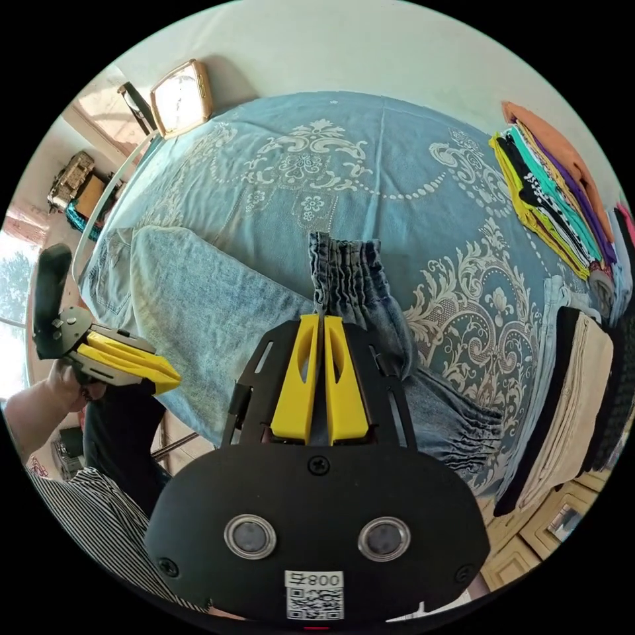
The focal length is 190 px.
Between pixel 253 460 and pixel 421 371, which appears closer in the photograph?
pixel 253 460

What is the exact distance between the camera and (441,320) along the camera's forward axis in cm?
21.6

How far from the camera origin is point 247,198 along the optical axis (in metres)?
0.29

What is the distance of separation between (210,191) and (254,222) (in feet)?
0.60

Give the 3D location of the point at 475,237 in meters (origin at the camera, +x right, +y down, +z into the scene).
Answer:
(0.254, -0.139, 0.219)

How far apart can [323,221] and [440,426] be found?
1.061 ft

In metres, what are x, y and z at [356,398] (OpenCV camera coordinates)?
(0.015, 0.030, 0.070)

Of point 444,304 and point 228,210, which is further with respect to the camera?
point 228,210

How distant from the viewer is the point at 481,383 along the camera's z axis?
0.19m

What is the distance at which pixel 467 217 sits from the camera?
0.738 feet

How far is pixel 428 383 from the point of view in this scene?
7.78 inches

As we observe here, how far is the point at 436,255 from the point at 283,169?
1.039 feet

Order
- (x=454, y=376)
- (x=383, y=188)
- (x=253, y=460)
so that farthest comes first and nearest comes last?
(x=383, y=188)
(x=454, y=376)
(x=253, y=460)

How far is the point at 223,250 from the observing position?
0.28m

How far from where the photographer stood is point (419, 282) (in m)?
0.23

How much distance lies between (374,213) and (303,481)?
309 millimetres

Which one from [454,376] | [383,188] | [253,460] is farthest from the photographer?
[383,188]

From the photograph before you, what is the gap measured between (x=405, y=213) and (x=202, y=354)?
14.82 inches

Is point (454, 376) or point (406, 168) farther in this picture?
point (406, 168)

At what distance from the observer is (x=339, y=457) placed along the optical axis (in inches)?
1.84

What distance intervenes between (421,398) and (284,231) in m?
0.30

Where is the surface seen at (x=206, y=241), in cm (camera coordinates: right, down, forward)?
(-20.8, -15.1, 28.7)

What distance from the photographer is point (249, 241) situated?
271mm
